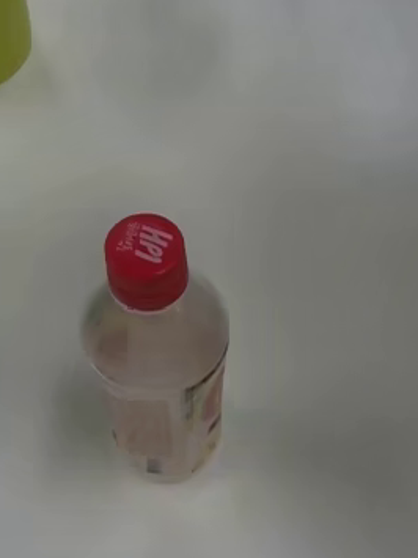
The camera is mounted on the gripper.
Input: whats closer to the camera point <184, 179> or the plastic bottle at pixel <157, 356>
a) the plastic bottle at pixel <157, 356>
b) point <184, 179>
Output: a
Input: whats closer to the camera point <263, 266> or point <329, 455>
a) point <329, 455>
b) point <263, 266>
Output: a
Input: whats closer to the camera point <403, 481> or point <398, 249>
a) point <403, 481>
b) point <398, 249>
Output: a
Input: whats closer to the camera point <283, 473> or point <395, 54>
a) point <283, 473>
b) point <395, 54>
Output: a
Input: Next, the distance between the plastic bottle at pixel <157, 356> and point <395, 54>.
a) 0.499 m
b) 0.264 m
c) 1.781 m
d) 0.943 m
Output: a
Input: What's the distance between point <184, 179> and point <283, 473>?
a) 0.821 m
b) 0.263 m
c) 0.464 m
Output: b
